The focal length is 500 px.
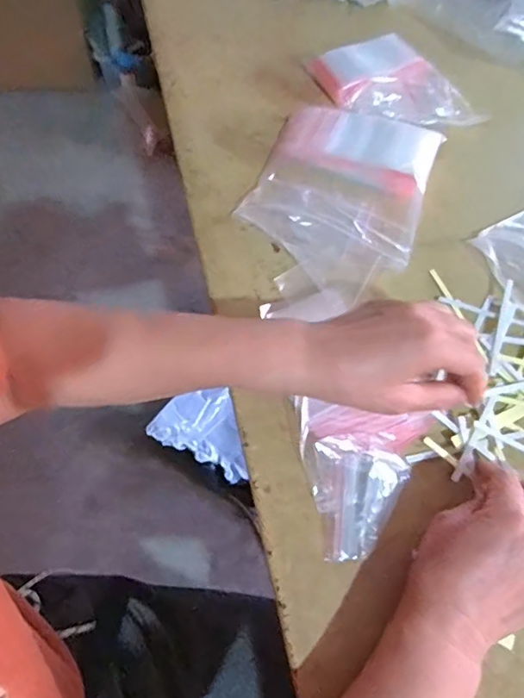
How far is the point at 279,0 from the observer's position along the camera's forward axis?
27.03 inches

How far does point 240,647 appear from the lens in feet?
1.573

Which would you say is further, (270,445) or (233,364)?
(270,445)

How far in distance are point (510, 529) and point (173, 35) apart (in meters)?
0.663

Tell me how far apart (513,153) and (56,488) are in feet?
3.358

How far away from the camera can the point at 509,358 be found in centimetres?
42.6

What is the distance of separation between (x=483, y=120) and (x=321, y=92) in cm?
18.7

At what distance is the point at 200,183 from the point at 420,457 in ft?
1.098

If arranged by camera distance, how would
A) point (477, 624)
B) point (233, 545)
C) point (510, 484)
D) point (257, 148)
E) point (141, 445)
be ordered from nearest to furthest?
point (477, 624)
point (510, 484)
point (257, 148)
point (233, 545)
point (141, 445)

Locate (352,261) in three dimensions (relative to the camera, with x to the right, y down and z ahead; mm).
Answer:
(84, -81, 462)

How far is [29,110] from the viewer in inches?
63.31

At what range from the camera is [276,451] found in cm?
38.1

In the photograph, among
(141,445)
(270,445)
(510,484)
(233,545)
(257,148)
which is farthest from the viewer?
(141,445)

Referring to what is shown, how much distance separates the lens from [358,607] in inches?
13.68

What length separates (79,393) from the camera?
34.7 cm

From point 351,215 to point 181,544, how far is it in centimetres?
78.2

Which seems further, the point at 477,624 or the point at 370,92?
the point at 370,92

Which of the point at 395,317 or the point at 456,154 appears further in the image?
the point at 456,154

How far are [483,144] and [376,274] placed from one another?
0.236 m

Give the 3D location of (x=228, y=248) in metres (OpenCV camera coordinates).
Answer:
(-0.032, -0.096, 0.478)

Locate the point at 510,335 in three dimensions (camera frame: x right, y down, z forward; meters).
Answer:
(0.216, -0.012, 0.435)

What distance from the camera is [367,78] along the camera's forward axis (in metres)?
0.572

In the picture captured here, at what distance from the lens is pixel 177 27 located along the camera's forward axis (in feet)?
2.119
